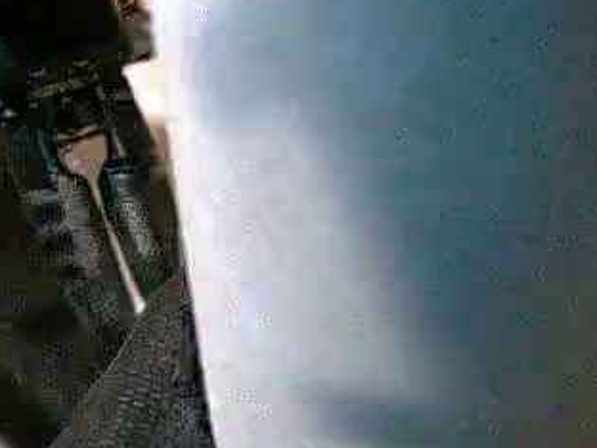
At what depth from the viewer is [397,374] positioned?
0.054 metres

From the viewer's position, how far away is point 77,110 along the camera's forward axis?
0.742 ft

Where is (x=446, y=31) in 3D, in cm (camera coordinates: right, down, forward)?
(0.8, -1.0, 3.9)

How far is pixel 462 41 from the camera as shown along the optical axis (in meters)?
0.039

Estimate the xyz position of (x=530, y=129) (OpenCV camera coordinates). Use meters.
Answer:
(0.013, -0.005, 0.042)

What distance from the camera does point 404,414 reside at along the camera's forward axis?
0.186 feet

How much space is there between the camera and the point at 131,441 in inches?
2.86

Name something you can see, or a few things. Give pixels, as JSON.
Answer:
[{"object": "leg", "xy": [446, 142]}]

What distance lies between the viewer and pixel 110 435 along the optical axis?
0.241ft

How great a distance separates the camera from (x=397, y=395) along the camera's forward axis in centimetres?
5.5

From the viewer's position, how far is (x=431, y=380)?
54mm
